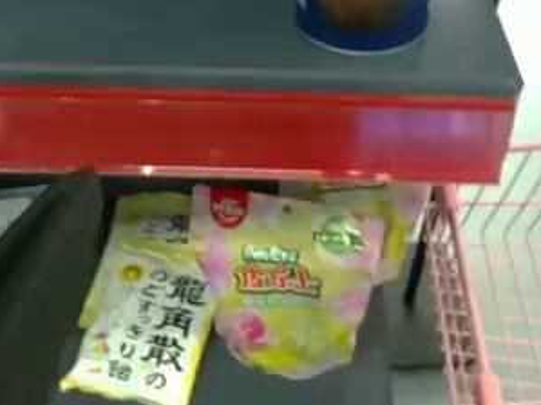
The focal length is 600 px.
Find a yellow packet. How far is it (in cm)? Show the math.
Pixel: (288, 252)
Opposite edges: (203, 271), (366, 303)
Size in pixels = √((366 − 203)² + (303 − 271)²) = 166 px
True size ≈ 14.9 cm
Depth = focal length × true size ÷ size in pixels = 600 × 14.9 ÷ 166 = 53.9 cm
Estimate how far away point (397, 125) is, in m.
0.259
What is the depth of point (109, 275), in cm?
65.4
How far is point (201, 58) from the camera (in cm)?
26.4
